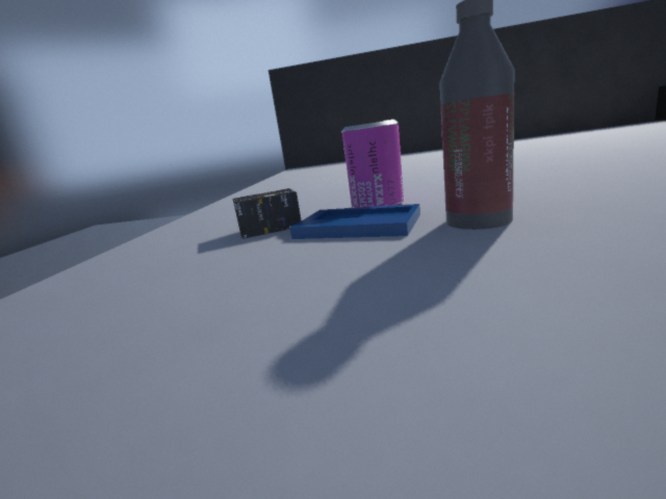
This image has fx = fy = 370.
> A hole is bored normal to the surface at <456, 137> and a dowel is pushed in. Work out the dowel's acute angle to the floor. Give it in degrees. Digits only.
0
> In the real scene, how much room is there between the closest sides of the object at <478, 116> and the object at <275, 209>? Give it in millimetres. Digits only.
172
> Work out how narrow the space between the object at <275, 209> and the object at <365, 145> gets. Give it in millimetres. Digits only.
80
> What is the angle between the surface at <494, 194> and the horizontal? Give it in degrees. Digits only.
90
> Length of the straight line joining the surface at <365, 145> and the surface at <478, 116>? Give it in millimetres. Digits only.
165
